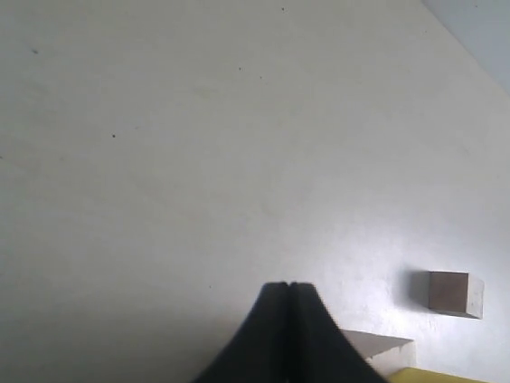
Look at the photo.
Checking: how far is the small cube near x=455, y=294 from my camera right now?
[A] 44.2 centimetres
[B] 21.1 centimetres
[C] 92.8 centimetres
A
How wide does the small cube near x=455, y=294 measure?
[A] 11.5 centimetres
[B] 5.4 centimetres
B
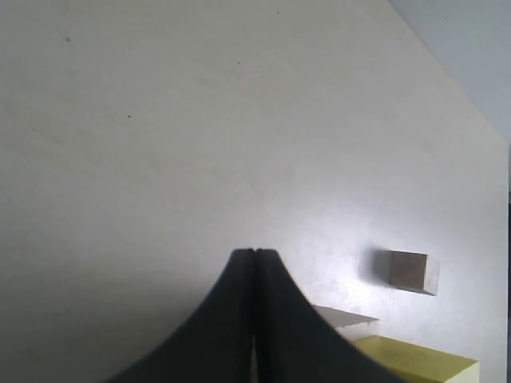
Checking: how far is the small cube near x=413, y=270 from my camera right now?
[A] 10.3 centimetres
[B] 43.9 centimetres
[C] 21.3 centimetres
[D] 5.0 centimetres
B
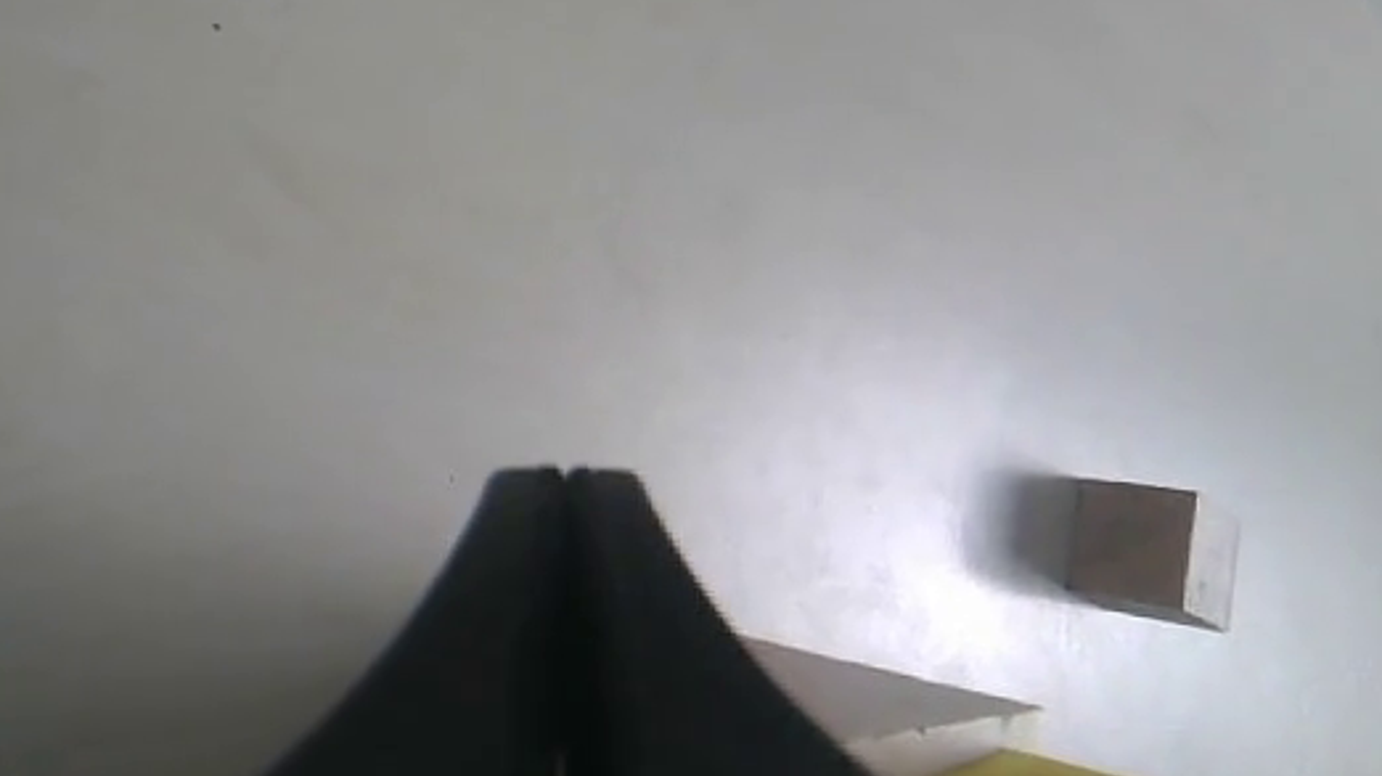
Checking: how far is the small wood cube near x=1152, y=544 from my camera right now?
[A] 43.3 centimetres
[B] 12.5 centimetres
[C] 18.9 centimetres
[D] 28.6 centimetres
A
